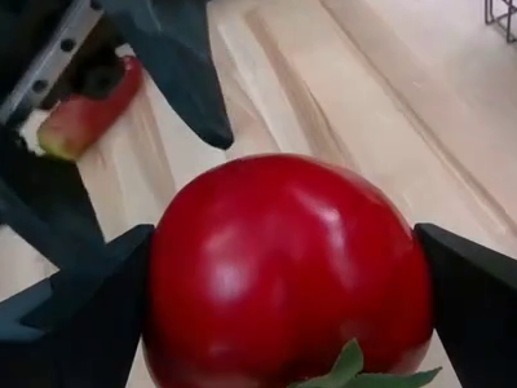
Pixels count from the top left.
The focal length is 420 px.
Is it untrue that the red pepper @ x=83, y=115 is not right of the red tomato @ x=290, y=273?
no
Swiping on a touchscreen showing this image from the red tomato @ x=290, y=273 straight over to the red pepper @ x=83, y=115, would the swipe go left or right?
left
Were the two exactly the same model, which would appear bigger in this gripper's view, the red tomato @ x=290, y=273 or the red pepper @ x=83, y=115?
the red tomato
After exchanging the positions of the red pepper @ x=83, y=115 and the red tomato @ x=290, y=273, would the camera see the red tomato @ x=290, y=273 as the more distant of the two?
yes
